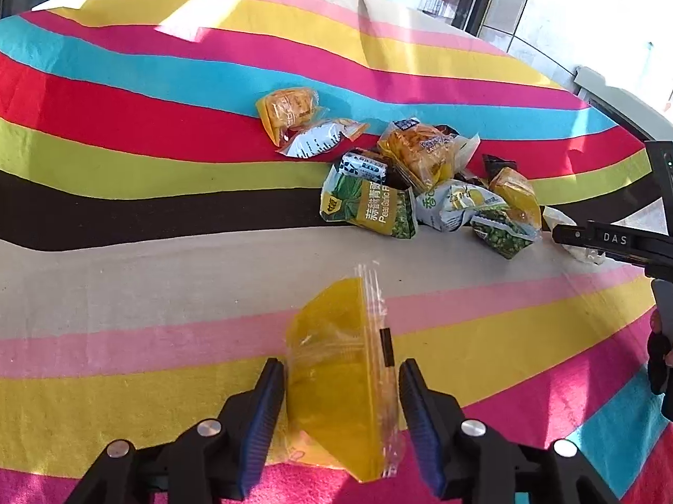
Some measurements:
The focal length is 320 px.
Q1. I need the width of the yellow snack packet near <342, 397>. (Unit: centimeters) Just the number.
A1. 4

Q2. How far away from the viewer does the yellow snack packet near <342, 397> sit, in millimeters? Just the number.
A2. 96

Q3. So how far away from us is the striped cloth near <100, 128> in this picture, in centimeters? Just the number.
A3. 17

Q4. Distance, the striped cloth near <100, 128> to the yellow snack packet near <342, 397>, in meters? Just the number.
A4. 0.25

